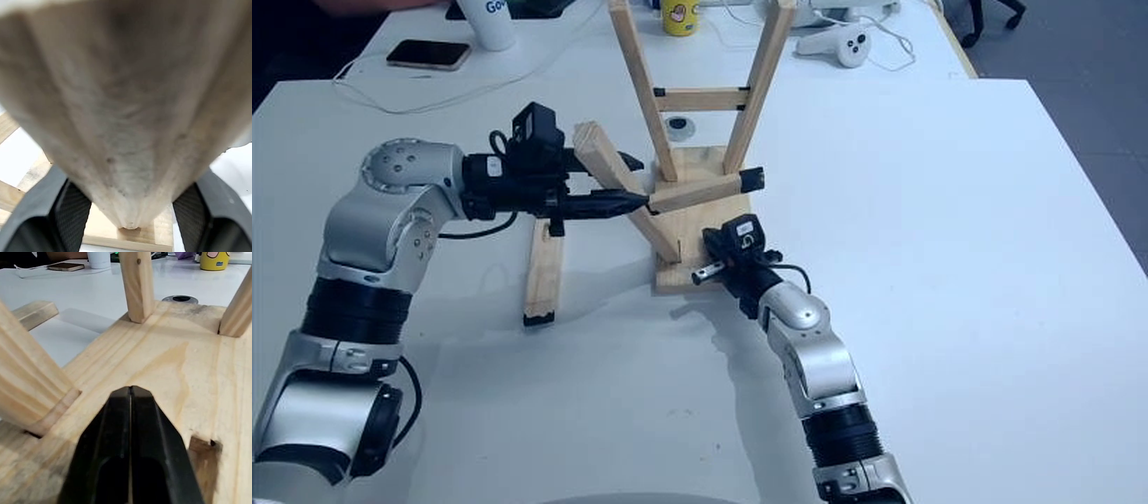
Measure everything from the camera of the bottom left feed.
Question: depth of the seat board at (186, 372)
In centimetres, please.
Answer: ~11.9 centimetres

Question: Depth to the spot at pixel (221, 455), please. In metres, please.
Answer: ~0.078 metres

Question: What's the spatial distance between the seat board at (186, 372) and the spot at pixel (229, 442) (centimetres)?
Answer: ~5.4 centimetres

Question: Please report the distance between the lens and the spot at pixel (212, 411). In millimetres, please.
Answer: ~96 millimetres

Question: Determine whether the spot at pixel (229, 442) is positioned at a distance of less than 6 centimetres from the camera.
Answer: no

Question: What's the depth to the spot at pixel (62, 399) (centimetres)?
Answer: ~10.0 centimetres

